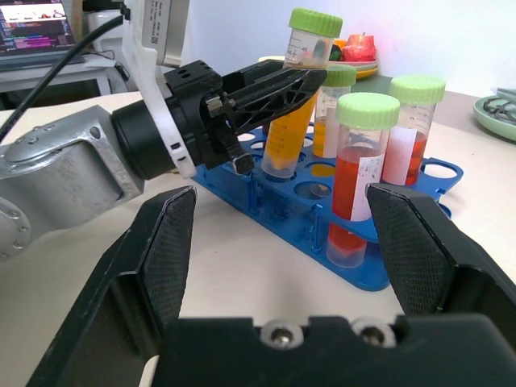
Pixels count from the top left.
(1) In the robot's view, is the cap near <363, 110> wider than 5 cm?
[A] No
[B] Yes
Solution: [A] No
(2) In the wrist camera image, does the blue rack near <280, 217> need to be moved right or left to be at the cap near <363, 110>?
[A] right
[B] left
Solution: [A] right
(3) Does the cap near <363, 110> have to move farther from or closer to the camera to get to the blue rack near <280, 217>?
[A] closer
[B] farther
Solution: [B] farther
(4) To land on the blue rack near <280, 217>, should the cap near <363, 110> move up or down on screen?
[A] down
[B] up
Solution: [A] down
